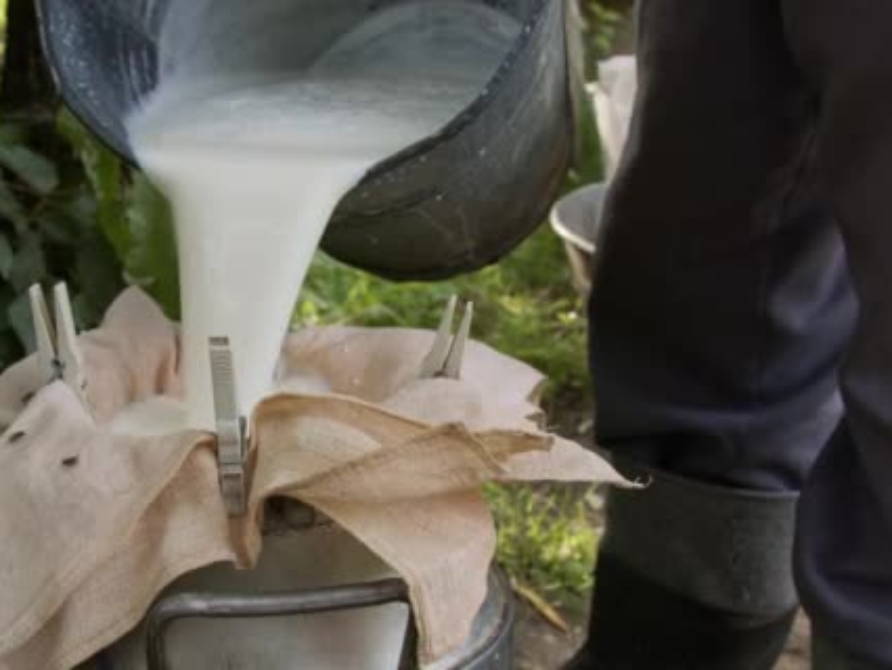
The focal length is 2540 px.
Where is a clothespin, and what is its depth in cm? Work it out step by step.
Location: (229, 430)
Endpoints: (218, 338), (237, 516)
Apparent size = sqrt((237 - 218)^2 + (516 - 338)^2) = 179 px
Physical size ≈ 7.3 cm
Depth = focal length * physical size / apparent size = 2540 * 7.3 / 179 = 103.6 cm
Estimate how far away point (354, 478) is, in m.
1.022
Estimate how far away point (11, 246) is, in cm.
146.5
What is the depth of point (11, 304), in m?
1.453
